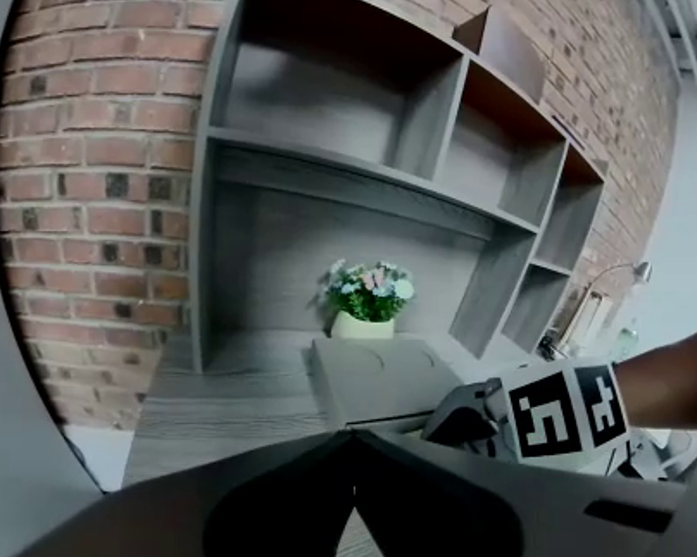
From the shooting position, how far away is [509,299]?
1.758 feet

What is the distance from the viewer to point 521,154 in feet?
1.72

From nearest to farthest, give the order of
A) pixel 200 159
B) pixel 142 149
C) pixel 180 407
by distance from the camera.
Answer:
pixel 200 159 < pixel 180 407 < pixel 142 149

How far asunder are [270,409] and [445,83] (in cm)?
54.7

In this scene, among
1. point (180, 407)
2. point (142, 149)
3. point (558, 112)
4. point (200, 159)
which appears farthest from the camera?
point (558, 112)

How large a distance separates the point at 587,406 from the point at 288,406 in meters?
0.35

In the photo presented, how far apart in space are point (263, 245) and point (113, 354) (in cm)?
41.5

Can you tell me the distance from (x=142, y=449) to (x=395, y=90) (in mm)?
658

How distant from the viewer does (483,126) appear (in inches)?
19.54

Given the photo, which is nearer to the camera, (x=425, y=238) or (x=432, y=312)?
(x=425, y=238)

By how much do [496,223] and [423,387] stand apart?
442mm

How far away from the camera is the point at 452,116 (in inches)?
13.26

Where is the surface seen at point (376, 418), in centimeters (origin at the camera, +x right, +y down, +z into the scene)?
(3.6, 17.7, 29.9)

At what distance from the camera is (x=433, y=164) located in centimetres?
36.6

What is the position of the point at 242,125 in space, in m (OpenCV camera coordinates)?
(-0.165, -0.245, 0.370)

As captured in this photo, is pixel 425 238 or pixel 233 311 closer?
pixel 233 311

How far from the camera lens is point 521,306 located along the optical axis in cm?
74.4

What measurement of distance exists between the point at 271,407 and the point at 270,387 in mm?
42

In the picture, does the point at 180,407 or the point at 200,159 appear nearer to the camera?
the point at 200,159

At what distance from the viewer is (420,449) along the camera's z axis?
0.08m

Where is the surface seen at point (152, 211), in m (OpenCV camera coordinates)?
(-0.330, -0.121, 0.381)

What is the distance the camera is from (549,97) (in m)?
0.53

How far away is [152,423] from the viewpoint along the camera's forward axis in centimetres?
25.1
